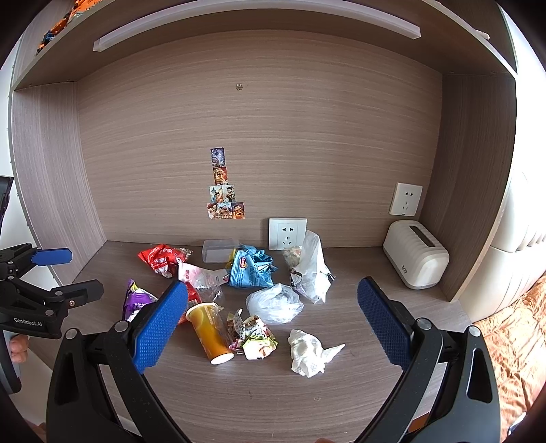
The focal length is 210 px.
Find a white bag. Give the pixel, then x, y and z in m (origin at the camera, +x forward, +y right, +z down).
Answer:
(312,269), at (0.365, 0.072, 0.082)

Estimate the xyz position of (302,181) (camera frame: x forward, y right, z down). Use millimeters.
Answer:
(427, 62, -89)

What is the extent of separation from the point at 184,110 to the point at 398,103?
1.459 feet

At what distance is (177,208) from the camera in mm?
454

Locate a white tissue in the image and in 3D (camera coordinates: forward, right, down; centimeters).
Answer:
(307, 351), at (25.3, 4.9, 18.0)

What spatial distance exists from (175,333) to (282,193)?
345 millimetres

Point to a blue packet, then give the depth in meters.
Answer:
(251, 269), 0.361 meters

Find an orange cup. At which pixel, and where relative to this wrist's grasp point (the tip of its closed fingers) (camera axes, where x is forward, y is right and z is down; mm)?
[210,334], offset (128, -89, 120)

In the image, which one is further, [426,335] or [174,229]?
[174,229]

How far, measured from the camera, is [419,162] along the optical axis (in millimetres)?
394

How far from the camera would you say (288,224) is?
1.537 feet

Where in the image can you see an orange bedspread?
(512, 341)

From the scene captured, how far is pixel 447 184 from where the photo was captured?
35.4cm

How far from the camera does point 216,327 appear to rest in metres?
0.27

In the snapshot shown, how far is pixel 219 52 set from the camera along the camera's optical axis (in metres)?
0.29

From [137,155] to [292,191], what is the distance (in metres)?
0.36

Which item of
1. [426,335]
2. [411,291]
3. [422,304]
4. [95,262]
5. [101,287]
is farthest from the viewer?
[95,262]

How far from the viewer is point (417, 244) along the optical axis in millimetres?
368

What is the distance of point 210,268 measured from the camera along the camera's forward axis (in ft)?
1.45

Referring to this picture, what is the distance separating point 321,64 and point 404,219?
41.4cm

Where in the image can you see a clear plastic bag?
(275, 303)

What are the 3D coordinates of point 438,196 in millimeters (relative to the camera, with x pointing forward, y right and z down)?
(388, 403, -66)

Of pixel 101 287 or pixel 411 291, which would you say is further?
pixel 411 291
